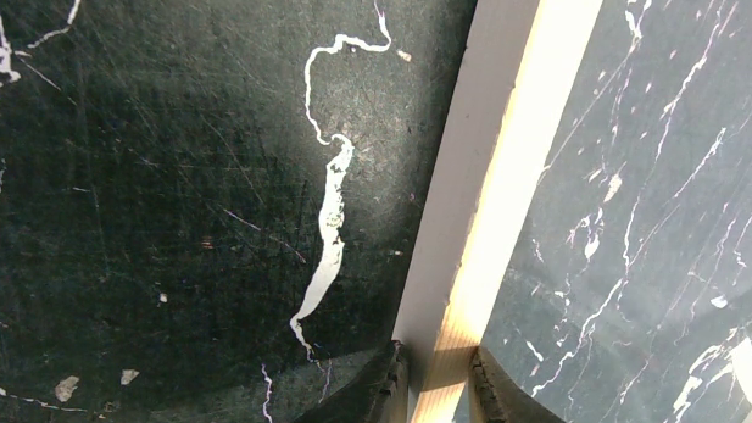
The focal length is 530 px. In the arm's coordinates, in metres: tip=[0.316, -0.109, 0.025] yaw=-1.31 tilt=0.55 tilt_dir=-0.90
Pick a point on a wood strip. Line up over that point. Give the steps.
Wood strip: pixel (532, 23)
Going straight down, the gripper lands at: (436, 350)
Error right in the picture ≈ 0.022 m
Error up in the picture ≈ 0.083 m
Picture right, in the arm's axes = (cos(yaw), sin(yaw)) = (cos(-1.31), sin(-1.31)) = (0.258, -0.966)
Picture up, in the arm's axes = (-sin(yaw), cos(yaw)) = (0.966, 0.258)
Move = error right * picture right + error up * picture up = 0.022 * (0.258, -0.966) + 0.083 * (0.966, 0.258) = (0.086, 0.000) m
Goal = tip + move = (0.316, -0.109) + (0.086, 0.000) = (0.402, -0.109) m
Distance to move = sqrt(0.086^2 + 0.000^2) = 0.086 m
Already lined up (within 0.02 m)? 0.086 >= 0.02, so no
